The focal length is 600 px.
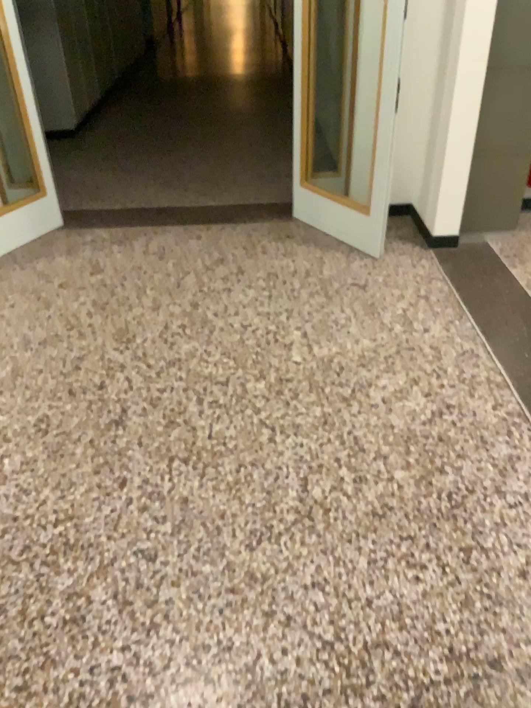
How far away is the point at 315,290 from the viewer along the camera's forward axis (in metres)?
3.53

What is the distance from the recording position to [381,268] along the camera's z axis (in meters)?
3.73

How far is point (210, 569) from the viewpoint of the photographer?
2004mm

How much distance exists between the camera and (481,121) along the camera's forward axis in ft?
11.8

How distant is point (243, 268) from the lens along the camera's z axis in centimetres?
380

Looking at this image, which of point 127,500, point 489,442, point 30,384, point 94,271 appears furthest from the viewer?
point 94,271

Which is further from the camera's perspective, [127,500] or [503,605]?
[127,500]

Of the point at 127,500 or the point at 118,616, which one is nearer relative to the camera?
the point at 118,616

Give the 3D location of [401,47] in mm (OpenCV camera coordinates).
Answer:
(829, -1815, 3611)

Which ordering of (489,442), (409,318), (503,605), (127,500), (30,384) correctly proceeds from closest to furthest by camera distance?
(503,605), (127,500), (489,442), (30,384), (409,318)

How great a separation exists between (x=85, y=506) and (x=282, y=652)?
92cm

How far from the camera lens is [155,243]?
164 inches

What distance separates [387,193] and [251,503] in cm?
248

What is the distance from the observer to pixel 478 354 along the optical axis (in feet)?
9.70

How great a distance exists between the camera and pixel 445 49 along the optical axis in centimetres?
369

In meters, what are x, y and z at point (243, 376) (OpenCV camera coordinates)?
(-0.10, 0.14, 2.87)

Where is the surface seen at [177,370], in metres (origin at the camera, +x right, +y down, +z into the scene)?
(-0.43, 0.12, 2.92)

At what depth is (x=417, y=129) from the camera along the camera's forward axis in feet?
13.4

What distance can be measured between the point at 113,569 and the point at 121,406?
86 centimetres

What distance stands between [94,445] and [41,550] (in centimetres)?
52

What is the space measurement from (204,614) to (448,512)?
94 centimetres

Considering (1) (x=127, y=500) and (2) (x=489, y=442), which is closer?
(1) (x=127, y=500)

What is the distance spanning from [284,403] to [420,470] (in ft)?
2.20
